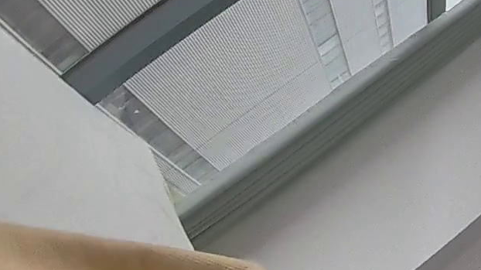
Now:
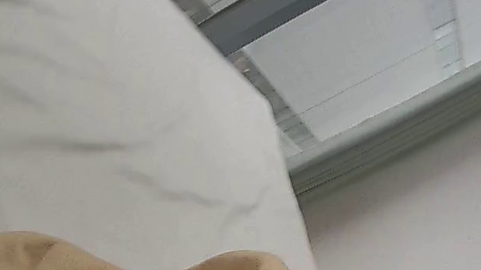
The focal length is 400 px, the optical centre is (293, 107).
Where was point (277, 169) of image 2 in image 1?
[165, 213]
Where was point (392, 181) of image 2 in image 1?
[293, 202]
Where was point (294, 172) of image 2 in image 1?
[190, 211]
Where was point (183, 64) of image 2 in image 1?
[47, 117]
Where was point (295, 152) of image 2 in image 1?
[195, 187]
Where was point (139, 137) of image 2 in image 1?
out of view
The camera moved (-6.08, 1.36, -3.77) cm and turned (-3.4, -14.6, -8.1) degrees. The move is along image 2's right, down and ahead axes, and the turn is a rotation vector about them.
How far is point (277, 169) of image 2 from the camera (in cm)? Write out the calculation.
In image 1: (165, 213)
Lens distortion: too large to triangulate
Estimated depth ~ 136.8 cm
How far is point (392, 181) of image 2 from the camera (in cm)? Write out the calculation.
In image 1: (293, 202)
Lens distortion: small
With the camera's turn undone = (293, 202) rotated by (3.4, 14.6, 8.1) degrees = (384, 186)
Parallax in x = 384 - 392 = -8 px, too small to triangulate
Estimated depth ~ 210.0 cm
